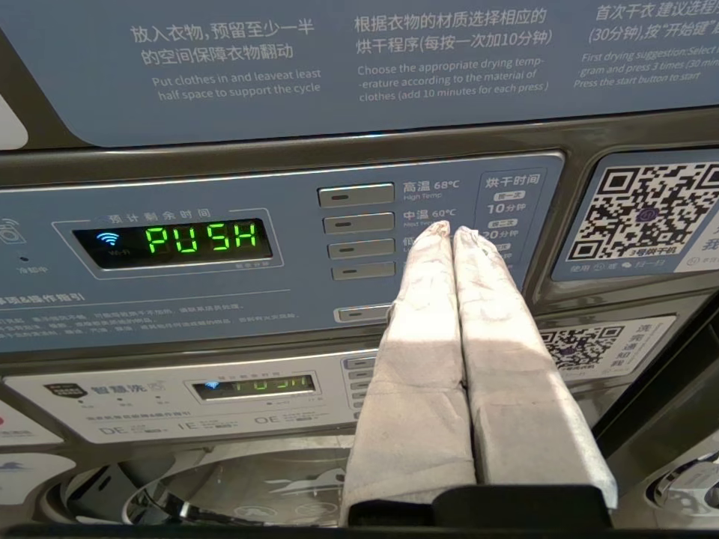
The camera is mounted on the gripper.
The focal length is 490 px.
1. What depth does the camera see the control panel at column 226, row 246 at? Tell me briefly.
The camera is 204 mm from the control panel at column 226, row 246.
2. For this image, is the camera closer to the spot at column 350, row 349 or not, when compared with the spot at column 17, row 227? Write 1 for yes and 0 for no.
0
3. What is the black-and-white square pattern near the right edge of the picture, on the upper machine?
It is a QR code on a label.
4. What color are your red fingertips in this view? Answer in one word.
White
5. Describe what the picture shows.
Your white gripper fingers are in front of the control panels of stacked laundry machines, with a dryer's buttons and lit display above a washer.
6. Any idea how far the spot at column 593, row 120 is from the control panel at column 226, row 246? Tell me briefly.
Estimated: 147 mm.
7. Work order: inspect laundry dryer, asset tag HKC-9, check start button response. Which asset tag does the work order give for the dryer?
Asset tag HKC-9
